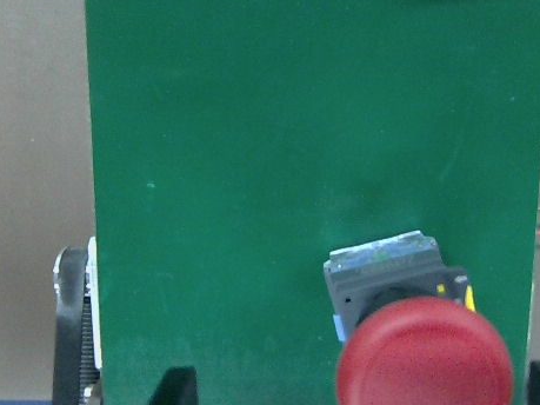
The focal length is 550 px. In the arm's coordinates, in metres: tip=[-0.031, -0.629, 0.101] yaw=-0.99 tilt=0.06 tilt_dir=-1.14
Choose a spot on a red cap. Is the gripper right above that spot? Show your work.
Red cap: at (422, 379)
Where the gripper would land: (359, 376)
Error right in the image ≈ 0.014 m
Error up in the image ≈ 0.010 m
Image right, in the arm's axes = (cos(yaw), sin(yaw)) = (cos(-0.99), sin(-0.99)) = (0.549, -0.836)
Image up, in the arm's axes = (-sin(yaw), cos(yaw)) = (0.836, 0.549)
Move = error right × image right + error up × image up = 0.014 × (0.549, -0.836) + 0.010 × (0.836, 0.549) = (0.016, -0.006) m
Goal = tip + move = (-0.031, -0.629) + (0.016, -0.006) = (-0.015, -0.635) m
Distance to move = √(0.016² + (-0.006)²) = 0.017 m
Lined up (within 0.02 m)? 0.017 < 0.02, so yes
